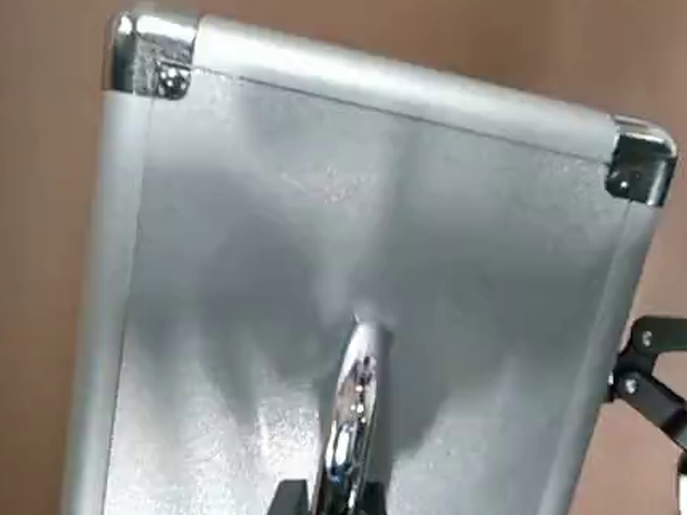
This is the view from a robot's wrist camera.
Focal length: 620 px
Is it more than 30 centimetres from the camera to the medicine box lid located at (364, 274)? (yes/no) no
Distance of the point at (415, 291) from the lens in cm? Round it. 15
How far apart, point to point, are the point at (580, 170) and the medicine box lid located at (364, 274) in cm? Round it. 6
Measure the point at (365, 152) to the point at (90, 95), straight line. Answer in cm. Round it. 21
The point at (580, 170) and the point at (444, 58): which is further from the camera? point at (444, 58)
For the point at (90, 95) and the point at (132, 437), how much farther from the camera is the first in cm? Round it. 15
